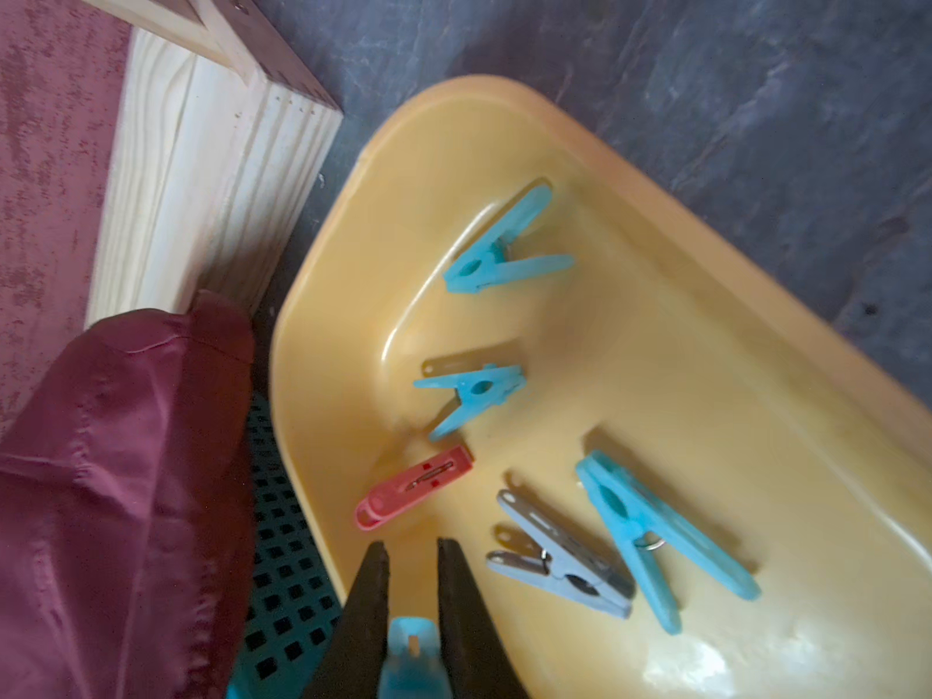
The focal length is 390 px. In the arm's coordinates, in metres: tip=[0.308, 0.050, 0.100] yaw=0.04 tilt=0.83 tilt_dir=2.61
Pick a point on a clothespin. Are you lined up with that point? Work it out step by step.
Clothespin: pixel (411, 656)
Where the gripper would land if lowered vertically: (558, 469)
Error right in the image ≈ 0.017 m, ignoring height (the point only appears left of the landing spot because of the viewpoint)
Error up in the image ≈ 0.000 m
Image right, in the arm's axes = (cos(yaw), sin(yaw)) = (cos(0.04), sin(0.04)) = (0.999, 0.040)
Image up, in the arm's axes = (-sin(yaw), cos(yaw)) = (-0.040, 0.999)
Move = error right · image right + error up · image up = 0.017 · (0.999, 0.040) + 0.000 · (-0.040, 0.999) = (0.017, 0.001) m
New position = tip + move = (0.308, 0.050) + (0.017, 0.001) = (0.325, 0.051) m
Length of the move = √(0.017² + 0.001²) = 0.017 m
Lined up (within 0.02 m)? 0.017 < 0.02, so yes
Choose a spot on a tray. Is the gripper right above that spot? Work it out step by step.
Tray: pixel (764, 394)
Where the gripper would land if lowered vertically: (558, 469)
Error right in the image ≈ 0.061 m
Error up in the image ≈ 0.037 m
Image right, in the arm's axes = (cos(yaw), sin(yaw)) = (cos(0.04), sin(0.04)) = (0.999, 0.040)
Image up, in the arm's axes = (-sin(yaw), cos(yaw)) = (-0.040, 0.999)
Move = error right · image right + error up · image up = 0.061 · (0.999, 0.040) + 0.037 · (-0.040, 0.999) = (0.059, 0.039) m
New position = tip + move = (0.308, 0.050) + (0.059, 0.039) = (0.367, 0.089) m
Length of the move = √(0.059² + 0.039²) = 0.071 m
Lined up (within 0.02 m)? 0.071 ≥ 0.02, so no
